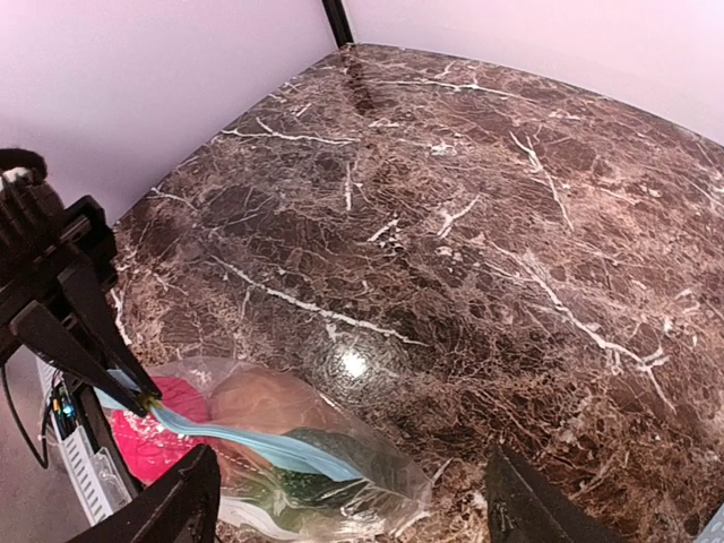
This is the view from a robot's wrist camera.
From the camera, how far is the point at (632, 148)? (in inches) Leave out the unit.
14.7

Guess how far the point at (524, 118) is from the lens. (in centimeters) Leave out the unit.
45.0

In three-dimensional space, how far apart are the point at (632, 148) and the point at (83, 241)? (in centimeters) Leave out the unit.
54.7

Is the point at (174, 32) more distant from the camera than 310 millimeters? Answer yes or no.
Yes.

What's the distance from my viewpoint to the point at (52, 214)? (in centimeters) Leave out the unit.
15.1

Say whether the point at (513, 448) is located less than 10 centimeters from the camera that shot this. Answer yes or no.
No.

